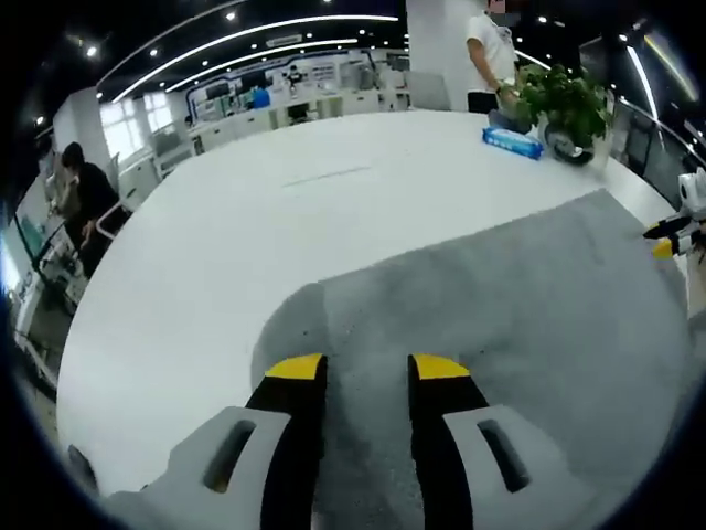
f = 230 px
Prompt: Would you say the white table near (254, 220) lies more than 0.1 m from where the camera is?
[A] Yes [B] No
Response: A

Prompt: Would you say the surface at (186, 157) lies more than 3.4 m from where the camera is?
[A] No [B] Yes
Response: A

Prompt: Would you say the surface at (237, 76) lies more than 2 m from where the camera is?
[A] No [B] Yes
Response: B

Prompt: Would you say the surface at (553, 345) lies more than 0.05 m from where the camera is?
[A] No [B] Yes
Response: B

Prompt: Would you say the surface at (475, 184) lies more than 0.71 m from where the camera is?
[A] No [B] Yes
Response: A

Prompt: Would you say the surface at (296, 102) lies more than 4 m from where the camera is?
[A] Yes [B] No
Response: B

